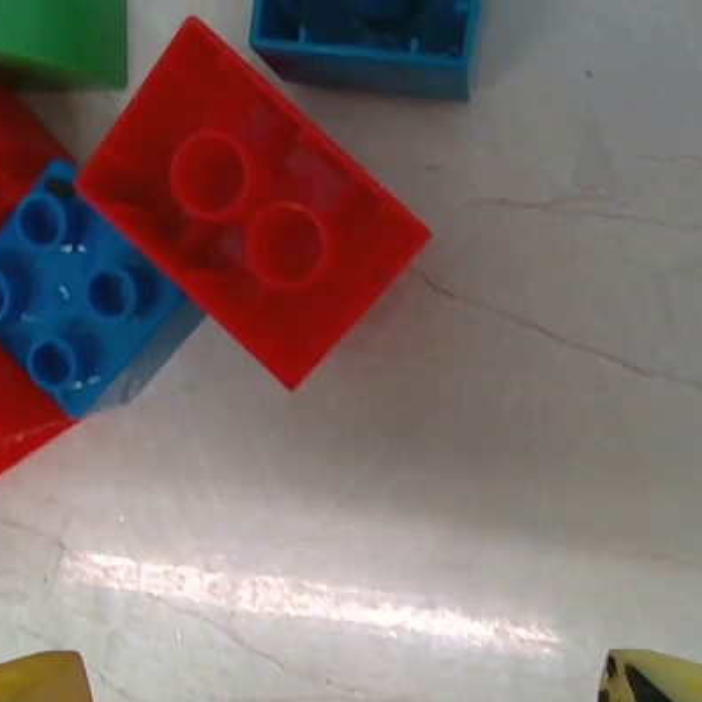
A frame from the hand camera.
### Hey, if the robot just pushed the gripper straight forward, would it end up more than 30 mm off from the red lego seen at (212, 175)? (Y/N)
Y

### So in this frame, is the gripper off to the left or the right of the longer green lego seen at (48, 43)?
Right

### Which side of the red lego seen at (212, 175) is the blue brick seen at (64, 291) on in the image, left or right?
Left

